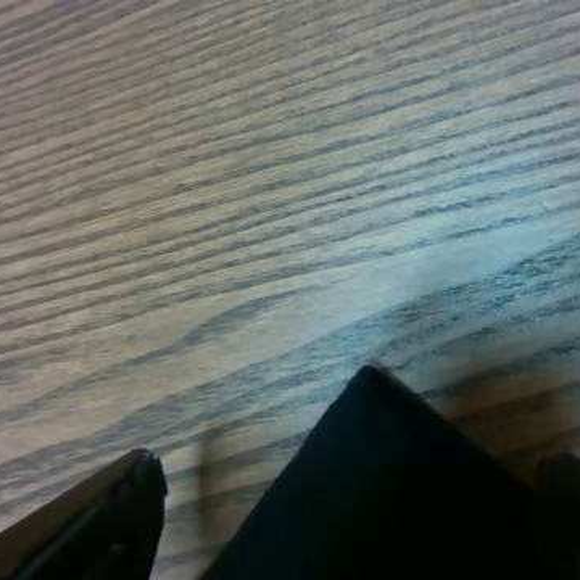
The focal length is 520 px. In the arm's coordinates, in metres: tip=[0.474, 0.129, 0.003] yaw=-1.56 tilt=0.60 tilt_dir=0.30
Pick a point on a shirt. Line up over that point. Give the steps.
Shirt: at (377, 485)
Spot straight below the gripper: (354, 471)
Offset right in the image ≈ 0.004 m
Offset up in the image ≈ -0.003 m
Image right, in the arm's axes = (cos(yaw), sin(yaw)) = (cos(-1.56), sin(-1.56)) = (0.011, -1.000)
Image up, in the arm's axes = (-sin(yaw), cos(yaw)) = (1.000, 0.011)
Move = offset right × image right + offset up × image up = 0.004 × (0.011, -1.000) + (-0.003) × (1.000, 0.011) = (-0.003, -0.004) m
New position = tip + move = (0.474, 0.129) + (-0.003, -0.004) = (0.471, 0.125) m
Distance to move = √((-0.003)² + (-0.004)²) = 0.005 m
Already lined up (within 0.02 m)? 0.005 < 0.02, so yes
